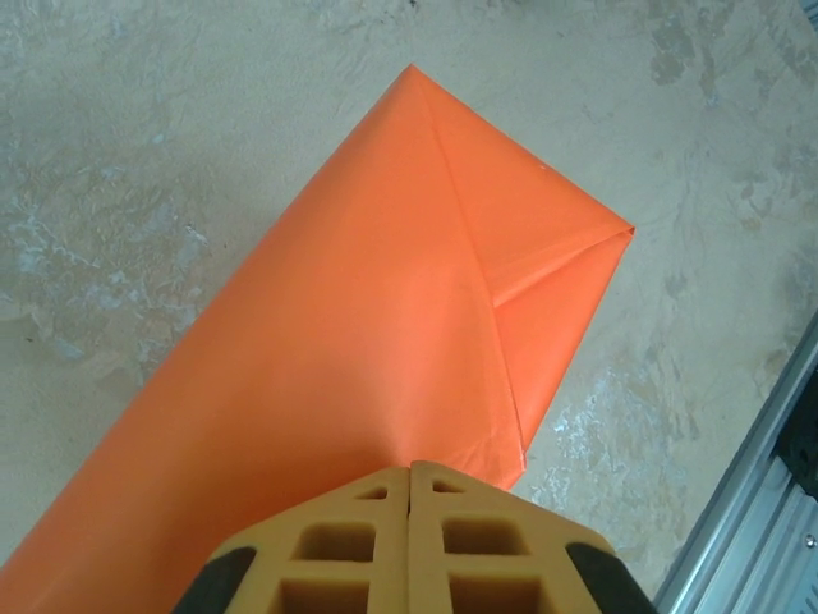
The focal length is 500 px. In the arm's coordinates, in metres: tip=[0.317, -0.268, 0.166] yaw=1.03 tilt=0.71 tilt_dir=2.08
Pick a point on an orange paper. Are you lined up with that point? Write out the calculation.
Orange paper: at (401, 322)
Going straight down, the gripper lands at: (280, 420)
Error right in the picture ≈ -0.003 m
Error up in the picture ≈ 0.030 m
Picture right, in the arm's axes = (cos(yaw), sin(yaw)) = (cos(1.03), sin(1.03)) = (0.515, 0.857)
Picture up, in the arm's axes = (-sin(yaw), cos(yaw)) = (-0.857, 0.515)
Move = error right × picture right + error up × picture up = -0.003 × (0.515, 0.857) + 0.030 × (-0.857, 0.515) = (-0.027, 0.013) m
New position = tip + move = (0.317, -0.268) + (-0.027, 0.013) = (0.290, -0.255) m
Distance to move = √((-0.027)² + 0.013²) = 0.030 m
Lined up (within 0.02 m)? 0.030 ≥ 0.02, so no
